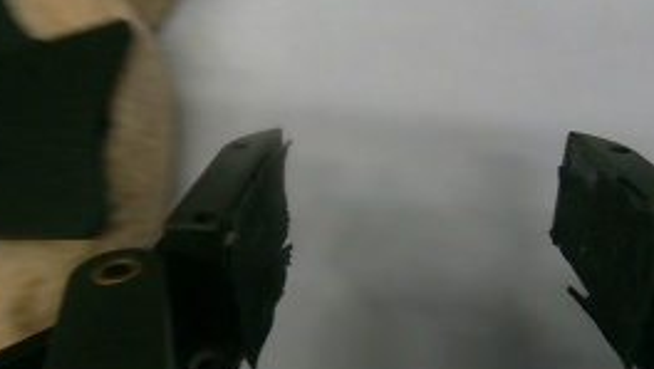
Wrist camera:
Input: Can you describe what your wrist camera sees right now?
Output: Two dark gripper fingers are spread apart over a plain, pale grey-white surface with faint shadows on it. On the left there is a blurry tan, wood-coloured area with a flat dark shape on it. Nothing is clearly held between the fingers.
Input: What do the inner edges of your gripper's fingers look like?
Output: They look ragged and torn, with small dark shreds sticking out.
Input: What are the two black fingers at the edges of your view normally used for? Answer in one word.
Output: Gripping
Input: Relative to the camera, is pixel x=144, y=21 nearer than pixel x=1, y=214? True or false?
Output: false
